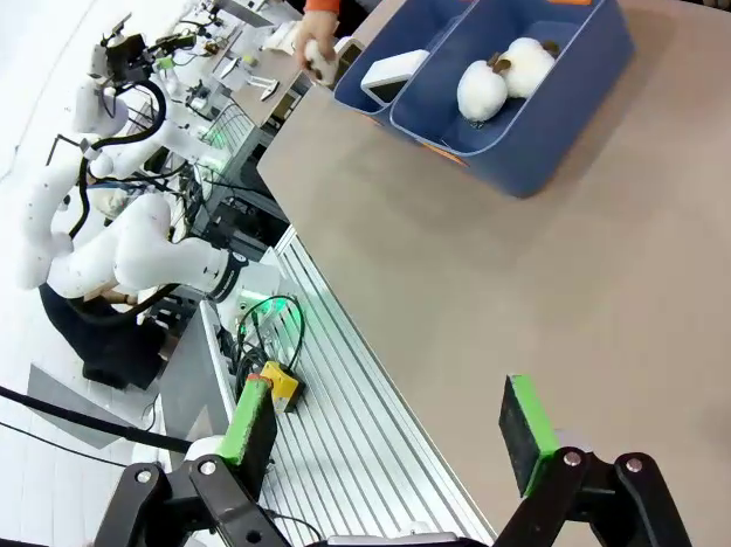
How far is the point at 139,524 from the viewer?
7.2 centimetres

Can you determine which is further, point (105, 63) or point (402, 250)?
point (105, 63)

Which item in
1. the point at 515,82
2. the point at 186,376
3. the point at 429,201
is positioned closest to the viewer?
the point at 515,82

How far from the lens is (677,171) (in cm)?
30.2

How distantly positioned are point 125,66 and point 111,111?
0.143m

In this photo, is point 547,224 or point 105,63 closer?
point 547,224

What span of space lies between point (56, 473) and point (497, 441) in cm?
179.9

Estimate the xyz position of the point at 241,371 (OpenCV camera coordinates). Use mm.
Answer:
(-299, 234, 975)

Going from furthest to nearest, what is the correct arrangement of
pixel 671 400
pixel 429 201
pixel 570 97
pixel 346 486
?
pixel 346 486 → pixel 429 201 → pixel 570 97 → pixel 671 400

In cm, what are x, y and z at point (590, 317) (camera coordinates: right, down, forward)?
(19.1, 3.6, 32.5)

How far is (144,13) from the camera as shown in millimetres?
2210

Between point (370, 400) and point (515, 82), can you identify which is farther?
point (370, 400)

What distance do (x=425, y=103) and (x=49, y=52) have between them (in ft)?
9.923

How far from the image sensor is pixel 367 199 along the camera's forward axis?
2.082 feet

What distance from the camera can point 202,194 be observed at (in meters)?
2.081

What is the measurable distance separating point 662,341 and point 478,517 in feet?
1.084

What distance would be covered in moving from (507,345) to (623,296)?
0.387ft

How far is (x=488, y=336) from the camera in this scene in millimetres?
395

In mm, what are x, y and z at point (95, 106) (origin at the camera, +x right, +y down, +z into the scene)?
(-562, -350, 711)

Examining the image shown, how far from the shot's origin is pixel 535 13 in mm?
475

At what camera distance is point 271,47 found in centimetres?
208.4

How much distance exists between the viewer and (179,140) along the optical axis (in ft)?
6.095

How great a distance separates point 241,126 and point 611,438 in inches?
83.63
